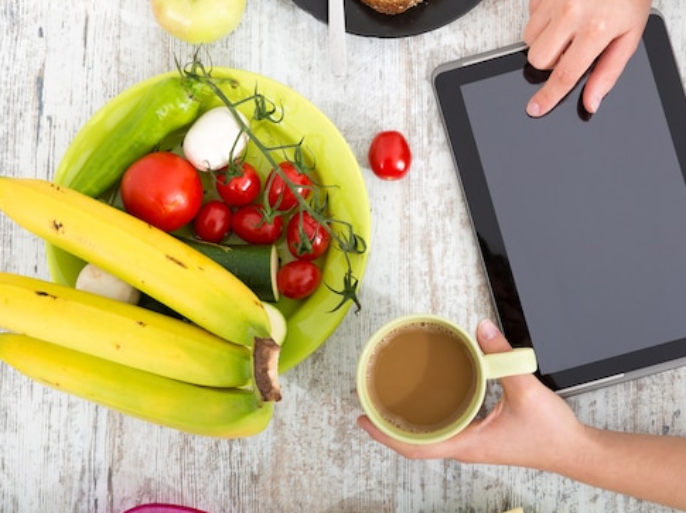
Measured from the camera, the point at (647, 120) is 84 cm away.
Measured from the camera, the green zucchini at (128, 134) is 81 cm away.
Measured from the camera, the yellow banana at (135, 256) is 74 cm away.
Measured from the camera, the green bowl at (328, 173) is 83 cm away.
Measured from the camera, the tablet computer at (594, 219) is 84 cm away.
